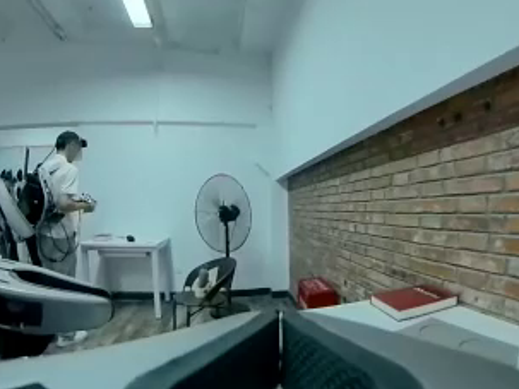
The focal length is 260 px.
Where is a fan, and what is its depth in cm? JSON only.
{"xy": [223, 213], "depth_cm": 240.4}
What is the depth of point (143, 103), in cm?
279.4
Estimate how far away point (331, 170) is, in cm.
175.8
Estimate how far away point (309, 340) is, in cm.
8.8
